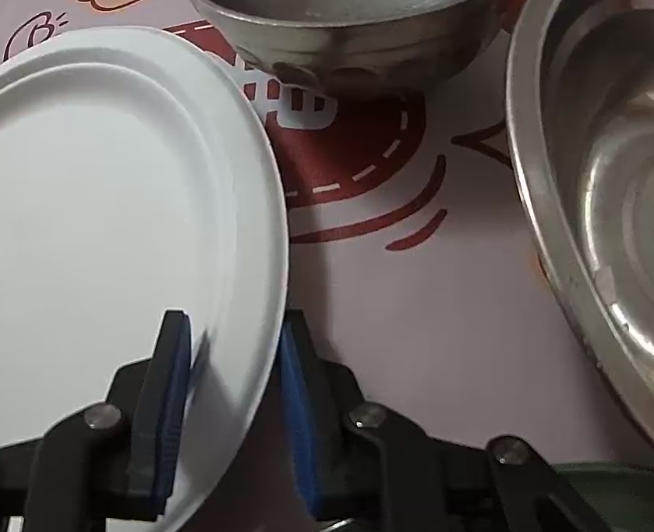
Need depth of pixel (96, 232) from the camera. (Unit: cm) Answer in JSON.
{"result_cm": 15.6}
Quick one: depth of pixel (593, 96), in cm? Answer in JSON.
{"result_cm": 12.9}
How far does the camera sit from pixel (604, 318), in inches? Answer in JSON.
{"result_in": 2.9}
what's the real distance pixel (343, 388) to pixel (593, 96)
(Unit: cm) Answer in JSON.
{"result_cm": 11.7}
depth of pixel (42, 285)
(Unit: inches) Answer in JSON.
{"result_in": 6.0}
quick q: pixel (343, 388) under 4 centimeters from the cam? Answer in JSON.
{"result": false}
